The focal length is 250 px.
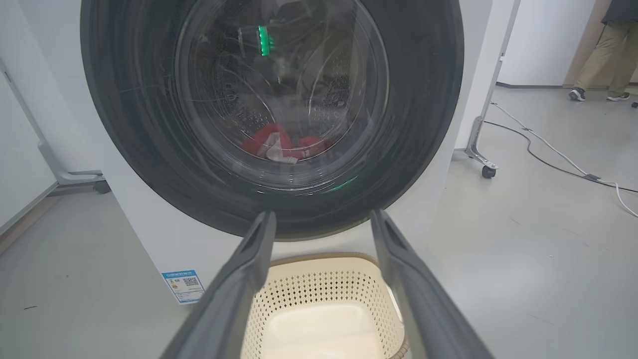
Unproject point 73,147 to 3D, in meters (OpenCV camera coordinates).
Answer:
(-0.860, -0.109, 0.820)

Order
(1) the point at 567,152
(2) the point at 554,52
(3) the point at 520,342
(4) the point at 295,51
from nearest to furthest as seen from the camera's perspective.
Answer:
(4) the point at 295,51
(3) the point at 520,342
(1) the point at 567,152
(2) the point at 554,52

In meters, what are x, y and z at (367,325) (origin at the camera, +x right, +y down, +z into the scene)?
(0.098, 0.294, 0.480)

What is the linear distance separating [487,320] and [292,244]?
43.4 cm

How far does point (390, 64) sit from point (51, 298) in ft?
2.87

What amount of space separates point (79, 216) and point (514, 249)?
135.9 cm

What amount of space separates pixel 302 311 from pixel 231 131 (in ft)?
1.26

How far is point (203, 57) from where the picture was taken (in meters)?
0.31

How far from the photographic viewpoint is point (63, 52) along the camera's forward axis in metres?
0.26

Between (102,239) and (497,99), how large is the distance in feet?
8.86

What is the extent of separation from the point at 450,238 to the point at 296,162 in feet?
1.76

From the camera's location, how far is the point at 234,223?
374 mm

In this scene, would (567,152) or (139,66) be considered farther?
(567,152)

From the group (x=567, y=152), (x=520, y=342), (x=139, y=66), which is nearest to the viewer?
(x=139, y=66)

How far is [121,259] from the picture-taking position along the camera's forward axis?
0.64 meters

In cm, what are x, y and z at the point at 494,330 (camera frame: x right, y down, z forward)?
(35.3, 30.6, 47.3)

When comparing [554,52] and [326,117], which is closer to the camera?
[326,117]

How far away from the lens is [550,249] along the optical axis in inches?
25.97

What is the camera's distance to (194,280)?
1.544ft

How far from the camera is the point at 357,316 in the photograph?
1.627 ft

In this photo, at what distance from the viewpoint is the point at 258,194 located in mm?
378

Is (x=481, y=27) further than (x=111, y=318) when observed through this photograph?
No

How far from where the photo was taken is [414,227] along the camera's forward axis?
1.590ft
